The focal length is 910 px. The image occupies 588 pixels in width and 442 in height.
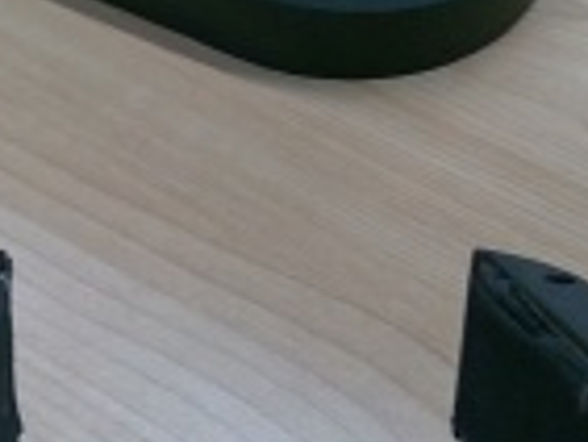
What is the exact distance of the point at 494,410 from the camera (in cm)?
9.3

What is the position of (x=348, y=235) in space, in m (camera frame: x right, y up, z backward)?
(0.015, -0.005, -0.274)

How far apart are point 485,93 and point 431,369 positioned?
10.5 cm

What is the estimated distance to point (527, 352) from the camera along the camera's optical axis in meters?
0.088

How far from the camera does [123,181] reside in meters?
0.281

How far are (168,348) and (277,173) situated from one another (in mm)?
69

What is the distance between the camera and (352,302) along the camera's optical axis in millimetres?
260

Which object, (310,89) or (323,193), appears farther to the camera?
(310,89)

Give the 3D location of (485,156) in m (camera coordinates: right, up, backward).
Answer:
(0.058, 0.020, -0.295)

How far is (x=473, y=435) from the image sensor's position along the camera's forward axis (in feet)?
0.320

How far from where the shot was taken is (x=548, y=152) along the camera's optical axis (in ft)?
0.974

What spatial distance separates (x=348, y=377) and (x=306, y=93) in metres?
0.104

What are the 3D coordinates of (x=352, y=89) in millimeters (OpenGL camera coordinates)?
(18, 43, -309)

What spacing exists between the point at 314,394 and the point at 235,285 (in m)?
0.040

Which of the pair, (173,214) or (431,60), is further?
(431,60)

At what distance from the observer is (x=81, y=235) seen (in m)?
0.269

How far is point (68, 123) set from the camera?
294 mm

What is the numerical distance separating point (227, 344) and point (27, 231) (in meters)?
0.072

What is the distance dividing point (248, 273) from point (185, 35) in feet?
0.332

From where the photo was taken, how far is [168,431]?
234mm
